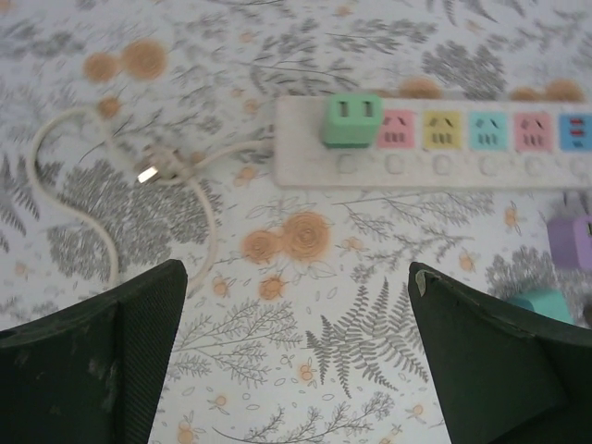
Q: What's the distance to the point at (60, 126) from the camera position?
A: 32.6 cm
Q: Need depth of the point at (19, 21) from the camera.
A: 33.0 cm
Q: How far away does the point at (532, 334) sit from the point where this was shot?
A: 7.3 cm
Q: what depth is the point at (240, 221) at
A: 32.9 cm
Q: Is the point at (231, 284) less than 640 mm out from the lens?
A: Yes
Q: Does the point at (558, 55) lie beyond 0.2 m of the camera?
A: Yes
